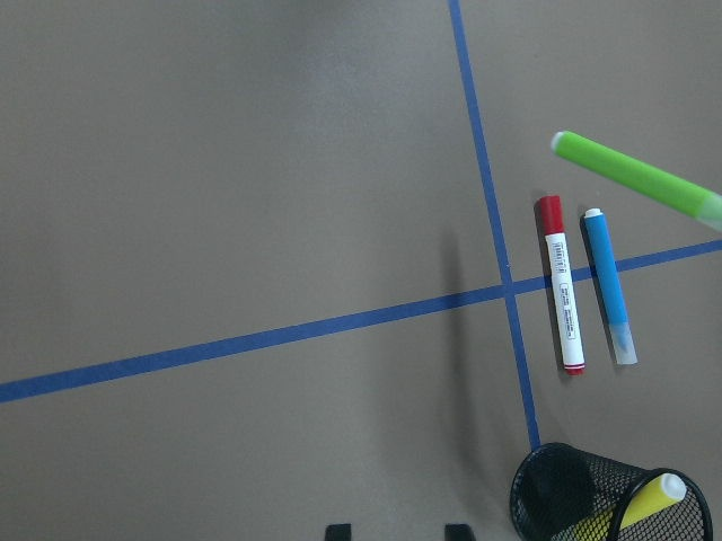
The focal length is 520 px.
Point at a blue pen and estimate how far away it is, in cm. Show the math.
Location: (595, 220)
Opposite edges: (592, 208), (627, 363)
Apparent span = √((627 - 592)² + (363 - 208)²) = 159 px
Physical span ≈ 13.3 cm
Distance from the camera = focal length × physical span / apparent span = 520 × 13.3 / 159 = 43.5 cm
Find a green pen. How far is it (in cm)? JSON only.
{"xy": [672, 186], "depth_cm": 24.6}
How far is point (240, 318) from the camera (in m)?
0.326
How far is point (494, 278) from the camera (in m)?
0.403
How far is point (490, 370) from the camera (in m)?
0.394
